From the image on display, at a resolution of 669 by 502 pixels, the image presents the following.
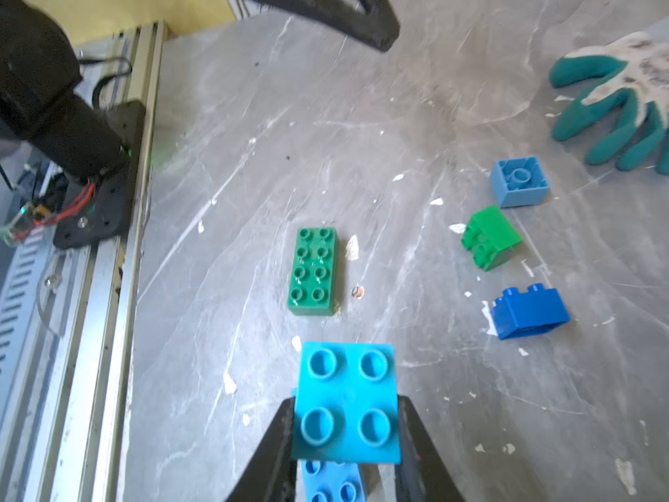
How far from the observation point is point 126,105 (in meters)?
0.38

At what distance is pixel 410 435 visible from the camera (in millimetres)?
74

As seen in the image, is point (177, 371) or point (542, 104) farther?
point (542, 104)

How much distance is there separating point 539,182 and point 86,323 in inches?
15.86

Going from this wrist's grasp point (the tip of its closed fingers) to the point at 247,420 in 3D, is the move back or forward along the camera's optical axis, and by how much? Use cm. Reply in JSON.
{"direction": "forward", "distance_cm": 10.3}

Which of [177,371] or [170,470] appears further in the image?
[177,371]

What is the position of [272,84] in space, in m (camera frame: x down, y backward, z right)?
(-0.208, -0.382, -0.082)

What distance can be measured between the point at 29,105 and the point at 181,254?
0.503ft

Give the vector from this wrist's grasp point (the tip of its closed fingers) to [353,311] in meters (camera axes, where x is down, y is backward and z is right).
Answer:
(-0.007, -0.126, 0.013)

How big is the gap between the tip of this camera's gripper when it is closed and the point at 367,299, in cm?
13.2

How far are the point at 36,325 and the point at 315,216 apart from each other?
0.879 feet

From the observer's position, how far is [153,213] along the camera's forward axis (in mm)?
306

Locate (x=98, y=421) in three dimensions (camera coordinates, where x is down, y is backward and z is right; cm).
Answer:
(11.7, -21.1, -17.4)

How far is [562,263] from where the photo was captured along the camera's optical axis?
0.21 m

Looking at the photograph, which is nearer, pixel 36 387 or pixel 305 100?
pixel 36 387

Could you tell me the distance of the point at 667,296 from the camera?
19.0 centimetres

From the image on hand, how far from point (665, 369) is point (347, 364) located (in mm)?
224

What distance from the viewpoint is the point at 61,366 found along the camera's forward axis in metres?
0.24

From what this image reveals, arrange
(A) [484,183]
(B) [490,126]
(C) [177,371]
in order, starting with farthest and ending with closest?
(B) [490,126]
(A) [484,183]
(C) [177,371]

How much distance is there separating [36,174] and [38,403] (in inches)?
10.81

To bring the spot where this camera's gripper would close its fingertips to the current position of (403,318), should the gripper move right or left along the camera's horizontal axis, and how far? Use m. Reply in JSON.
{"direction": "right", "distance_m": 0.050}

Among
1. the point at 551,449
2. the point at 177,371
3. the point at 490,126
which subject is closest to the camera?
the point at 551,449

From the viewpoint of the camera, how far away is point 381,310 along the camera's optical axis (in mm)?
218

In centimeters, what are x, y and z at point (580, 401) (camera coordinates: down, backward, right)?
(8.8, -17.2, 15.4)

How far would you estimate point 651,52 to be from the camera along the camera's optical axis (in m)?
0.27

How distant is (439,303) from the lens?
213 millimetres

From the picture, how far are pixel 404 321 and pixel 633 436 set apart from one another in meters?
0.14
